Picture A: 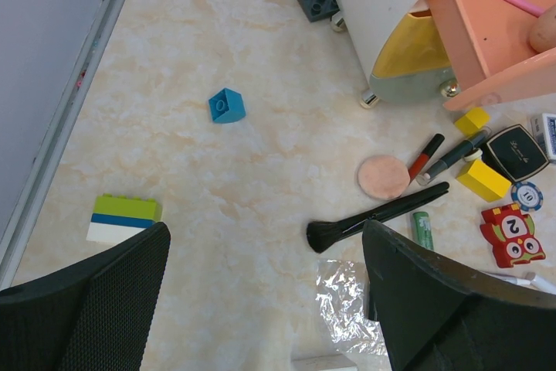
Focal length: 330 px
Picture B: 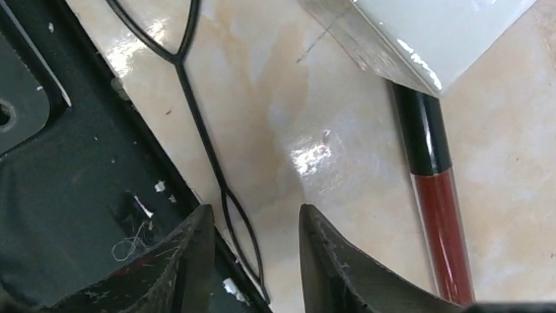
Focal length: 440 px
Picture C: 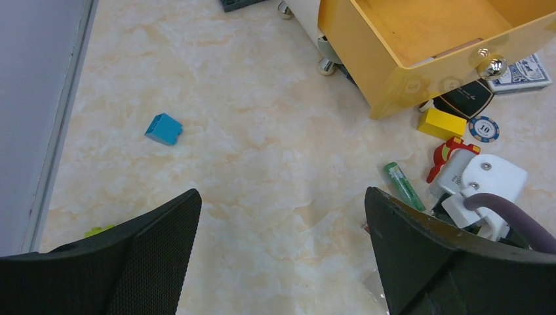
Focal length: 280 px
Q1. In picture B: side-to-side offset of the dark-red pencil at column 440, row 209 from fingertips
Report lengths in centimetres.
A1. 6.2 cm right.

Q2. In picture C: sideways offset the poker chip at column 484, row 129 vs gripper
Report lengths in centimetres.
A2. It comes to 27.8 cm right.

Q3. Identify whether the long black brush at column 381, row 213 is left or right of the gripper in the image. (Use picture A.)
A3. Pretty sure it's right.

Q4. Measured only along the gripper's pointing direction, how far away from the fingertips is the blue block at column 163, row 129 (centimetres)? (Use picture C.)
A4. I'd say 17.9 cm.

